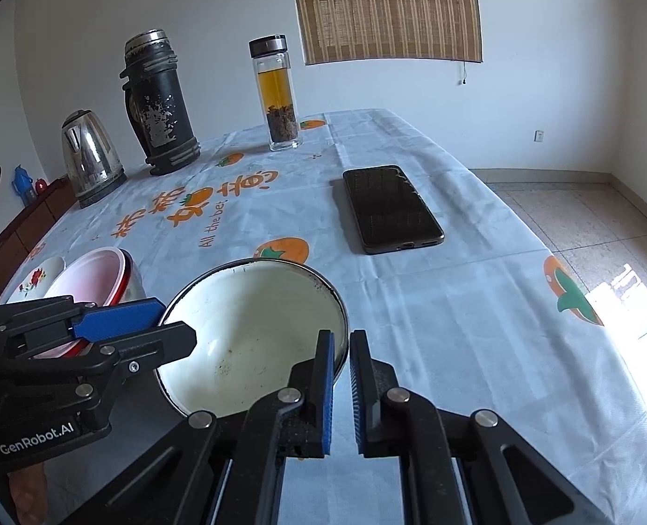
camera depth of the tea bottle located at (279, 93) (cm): 43.6
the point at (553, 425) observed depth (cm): 10.5
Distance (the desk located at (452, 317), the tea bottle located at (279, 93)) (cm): 45.2
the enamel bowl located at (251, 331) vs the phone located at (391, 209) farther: phone
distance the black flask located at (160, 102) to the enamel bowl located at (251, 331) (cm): 54.3
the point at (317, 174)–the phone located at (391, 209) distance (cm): 14.5
